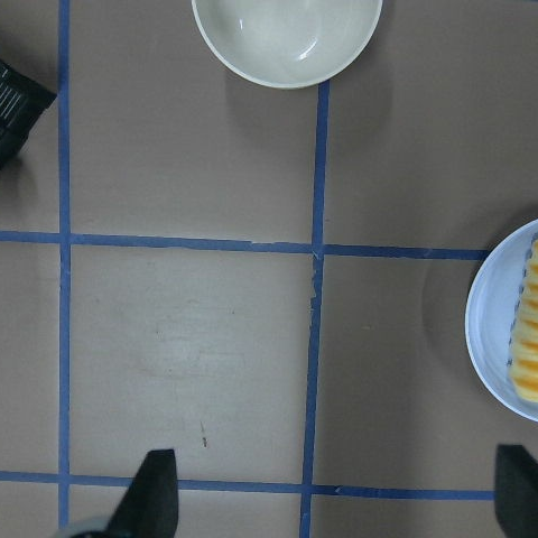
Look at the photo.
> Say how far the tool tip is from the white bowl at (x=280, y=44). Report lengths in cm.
The fingertips are 40.2 centimeters from the white bowl at (x=280, y=44).
